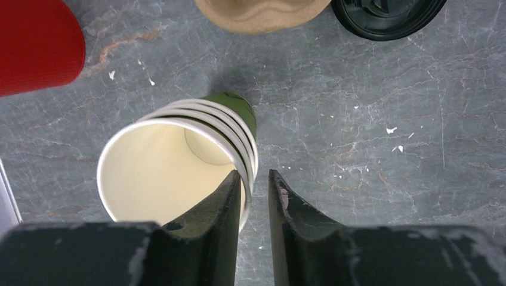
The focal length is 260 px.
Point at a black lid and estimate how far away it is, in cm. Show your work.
Location: (380, 20)
Opposite edges: (339, 20), (430, 20)
Size in pixels = 430 - 339 = 91 px
True size ≈ 7.4 cm
Distance from the camera = focal length × true size / size in pixels = 260 × 7.4 / 91 = 21.1 cm
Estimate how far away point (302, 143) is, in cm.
29.5
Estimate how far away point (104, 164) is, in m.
0.149
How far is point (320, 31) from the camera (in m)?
0.250
